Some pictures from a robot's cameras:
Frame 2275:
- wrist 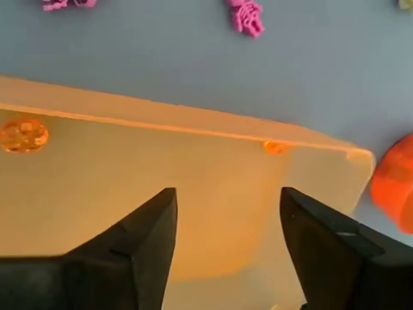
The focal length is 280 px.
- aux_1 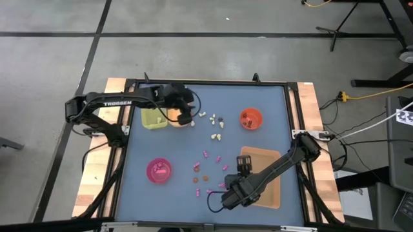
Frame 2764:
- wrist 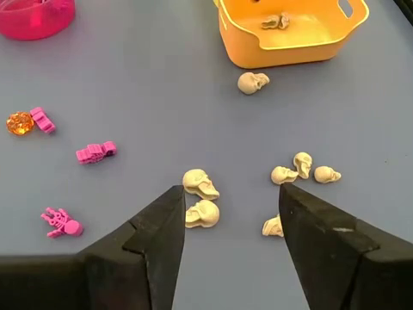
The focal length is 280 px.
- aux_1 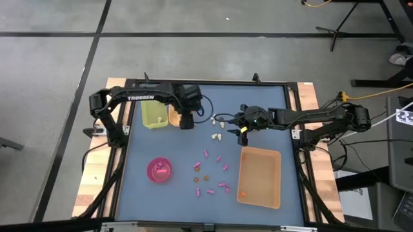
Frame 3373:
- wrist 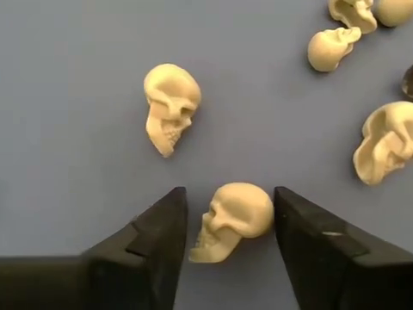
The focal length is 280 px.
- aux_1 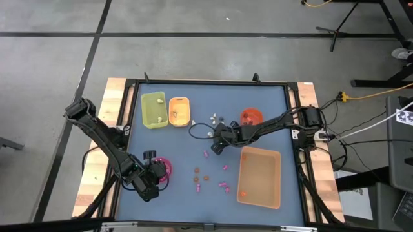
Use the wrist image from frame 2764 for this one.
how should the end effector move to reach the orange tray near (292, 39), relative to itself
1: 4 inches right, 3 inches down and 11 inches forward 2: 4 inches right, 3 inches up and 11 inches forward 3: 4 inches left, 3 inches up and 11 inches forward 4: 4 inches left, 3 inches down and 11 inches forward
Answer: 2
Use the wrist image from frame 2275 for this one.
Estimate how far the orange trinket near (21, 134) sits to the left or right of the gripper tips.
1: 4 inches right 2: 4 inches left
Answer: 2
